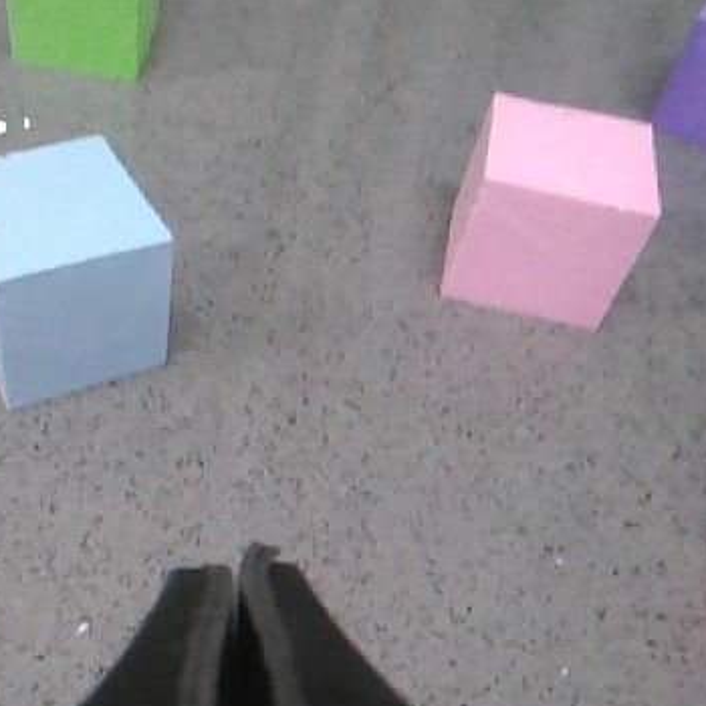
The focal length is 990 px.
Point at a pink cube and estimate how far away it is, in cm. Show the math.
Location: (557, 212)
Opposite edges: (534, 316), (579, 109)
Span in pixels = sqrt((579 - 534)**2 + (316 - 109)**2) = 212 px
Real span ~ 8.1 cm
Depth = focal length * real span / span in pixels = 990 * 8.1 / 212 = 37.8 cm
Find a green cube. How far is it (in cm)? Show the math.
Location: (81, 17)
Opposite edges: (11, 21), (156, 21)
Span in pixels = 156 - 11 = 145 px
Real span ~ 6.9 cm
Depth = focal length * real span / span in pixels = 990 * 6.9 / 145 = 47.1 cm
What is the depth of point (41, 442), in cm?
32.8
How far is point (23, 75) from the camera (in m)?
0.469
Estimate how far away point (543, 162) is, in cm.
35.9
